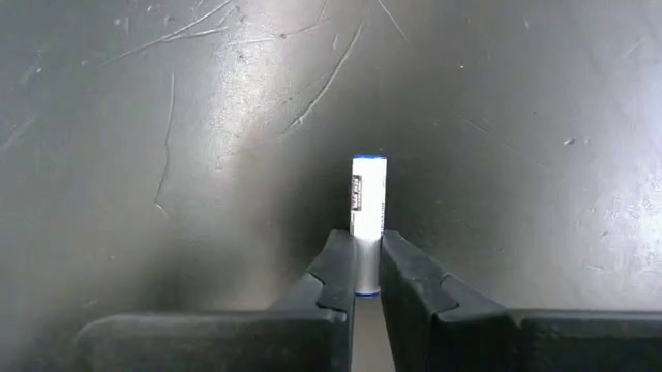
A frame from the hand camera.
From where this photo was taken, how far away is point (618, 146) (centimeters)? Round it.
Approximately 10 cm.
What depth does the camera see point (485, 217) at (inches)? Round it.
The depth is 4 in.
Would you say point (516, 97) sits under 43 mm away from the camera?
no
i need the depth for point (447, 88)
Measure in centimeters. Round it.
Close to 10 cm.
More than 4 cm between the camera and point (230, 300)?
yes
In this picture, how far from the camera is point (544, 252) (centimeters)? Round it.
I'd estimate 10 cm.
